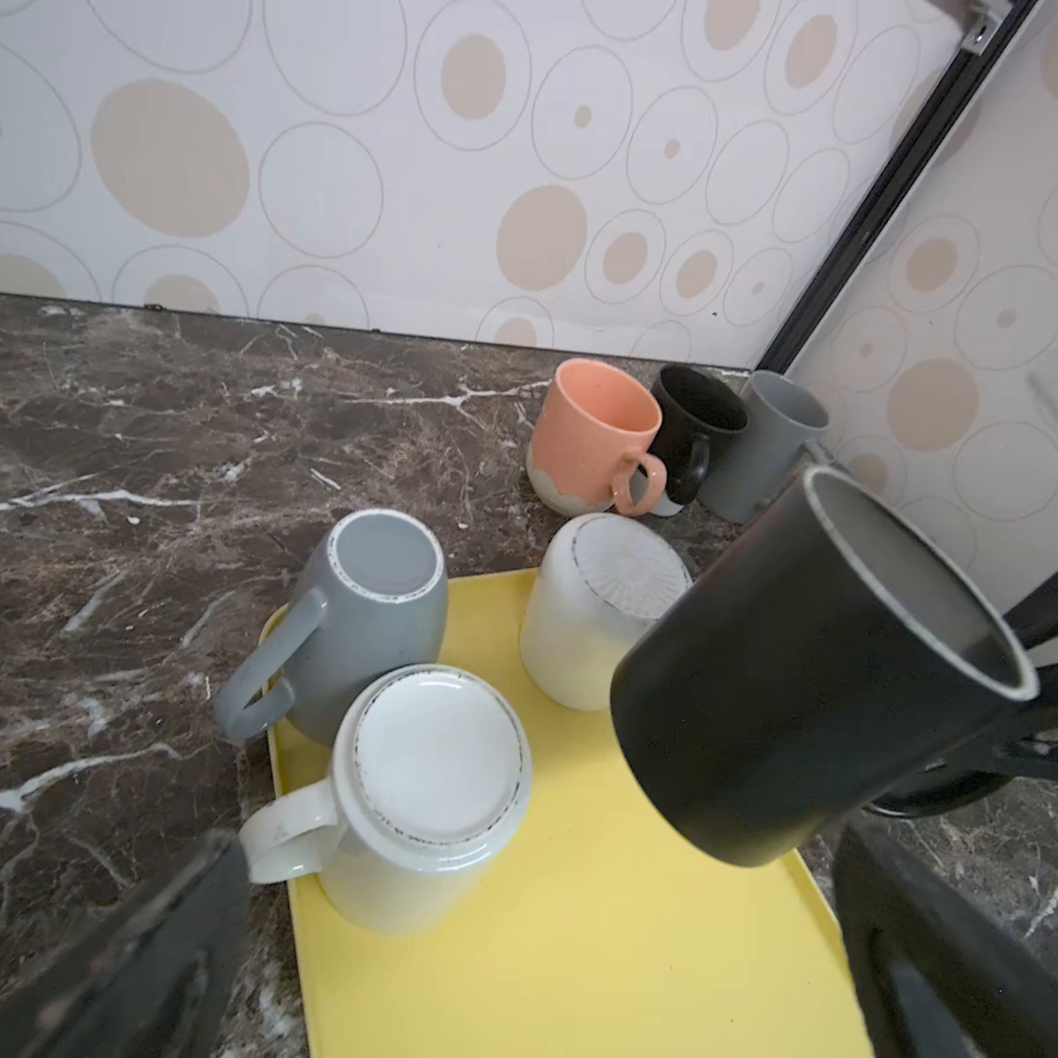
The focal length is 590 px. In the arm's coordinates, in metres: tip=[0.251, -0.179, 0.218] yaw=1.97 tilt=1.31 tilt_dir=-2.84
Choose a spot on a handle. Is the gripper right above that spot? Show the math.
Handle: pixel (246, 714)
Where the gripper would land: below the picture
Error right in the picture ≈ -0.077 m
Error up in the picture ≈ 0.114 m
Picture right, in the arm's axes = (cos(yaw), sin(yaw)) = (cos(1.97), sin(1.97)) = (-0.389, 0.921)
Picture up, in the arm's axes = (-sin(yaw), cos(yaw)) = (-0.921, -0.389)
Move = error right * picture right + error up * picture up = -0.077 * (-0.389, 0.921) + 0.114 * (-0.921, -0.389) = (-0.075, -0.115) m
New position = tip + move = (0.251, -0.179) + (-0.075, -0.115) = (0.176, -0.294) m
Distance to move = sqrt((-0.075)^2 + (-0.115)^2) = 0.137 m
Lined up (within 0.02 m)? 0.137 >= 0.02, so no
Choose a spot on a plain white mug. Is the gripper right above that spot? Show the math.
Plain white mug: pixel (411, 813)
Where the gripper would land: below the picture
Error right in the picture ≈ -0.003 m
Error up in the picture ≈ 0.061 m
Picture right, in the arm's axes = (cos(yaw), sin(yaw)) = (cos(1.97), sin(1.97)) = (-0.389, 0.921)
Picture up, in the arm's axes = (-sin(yaw), cos(yaw)) = (-0.921, -0.389)
Move = error right * picture right + error up * picture up = -0.003 * (-0.389, 0.921) + 0.061 * (-0.921, -0.389) = (-0.055, -0.026) m
New position = tip + move = (0.251, -0.179) + (-0.055, -0.026) = (0.196, -0.205) m
Distance to move = sqrt((-0.055)^2 + (-0.026)^2) = 0.061 m
Lined up (within 0.02 m)? 0.061 >= 0.02, so no
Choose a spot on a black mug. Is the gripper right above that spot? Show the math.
Black mug: pixel (834, 659)
Where the gripper would land: below the picture
Error right in the picture ≈ 0.079 m
Error up in the picture ≈ 0.053 m
Picture right, in the arm's axes = (cos(yaw), sin(yaw)) = (cos(1.97), sin(1.97)) = (-0.389, 0.921)
Picture up, in the arm's axes = (-sin(yaw), cos(yaw)) = (-0.921, -0.389)
Move = error right * picture right + error up * picture up = 0.079 * (-0.389, 0.921) + 0.053 * (-0.921, -0.389) = (-0.080, 0.052) m
New position = tip + move = (0.251, -0.179) + (-0.080, 0.052) = (0.171, -0.127) m
Distance to move = sqrt((-0.080)^2 + 0.052^2) = 0.095 m
Lined up (within 0.02 m)? 0.095 >= 0.02, so no
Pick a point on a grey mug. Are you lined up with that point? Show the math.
Grey mug: pixel (369, 600)
Where the gripper would land: below the picture
Error right in the picture ≈ -0.035 m
Error up in the picture ≈ 0.131 m
Picture right, in the arm's axes = (cos(yaw), sin(yaw)) = (cos(1.97), sin(1.97)) = (-0.389, 0.921)
Picture up, in the arm's axes = (-sin(yaw), cos(yaw)) = (-0.921, -0.389)
Move = error right * picture right + error up * picture up = -0.035 * (-0.389, 0.921) + 0.131 * (-0.921, -0.389) = (-0.107, -0.083) m
New position = tip + move = (0.251, -0.179) + (-0.107, -0.083) = (0.144, -0.262) m
Distance to move = sqrt((-0.107)^2 + (-0.083)^2) = 0.135 m
Lined up (within 0.02 m)? 0.135 >= 0.02, so no
